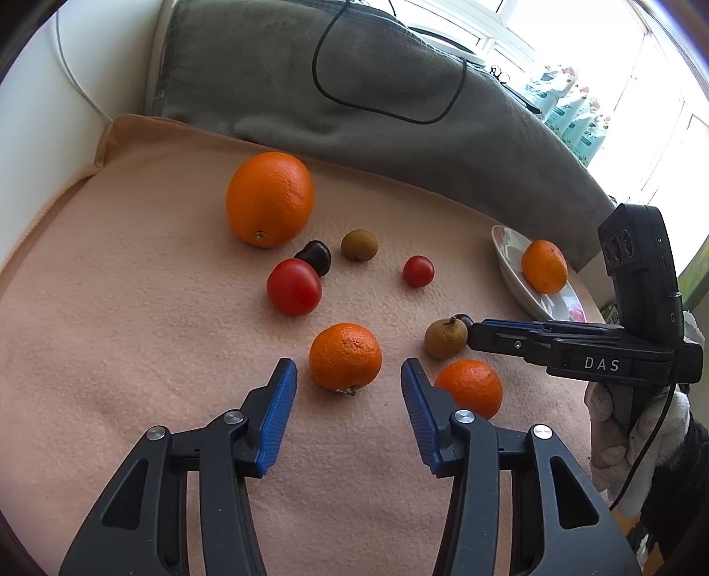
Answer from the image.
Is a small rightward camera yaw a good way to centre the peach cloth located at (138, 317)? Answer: no
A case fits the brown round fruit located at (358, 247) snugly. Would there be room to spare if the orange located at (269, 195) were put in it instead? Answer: no
